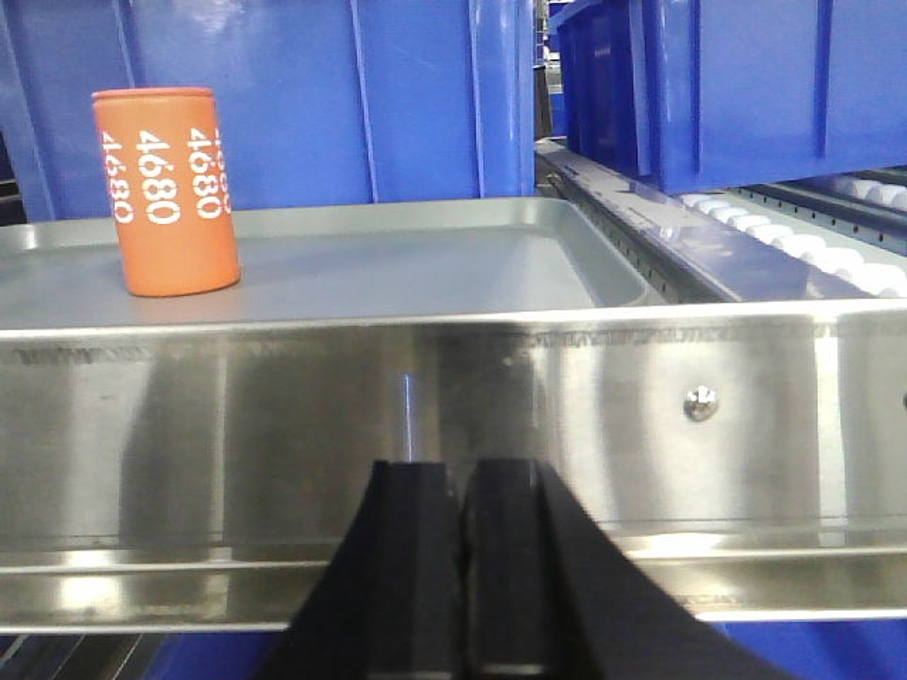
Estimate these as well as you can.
Input: What's your best estimate of how long the orange capacitor is? Roughly is fine.
Output: 3in
Input: How far is the orange capacitor from the steel shelf? Roughly is fine.
Output: 6in
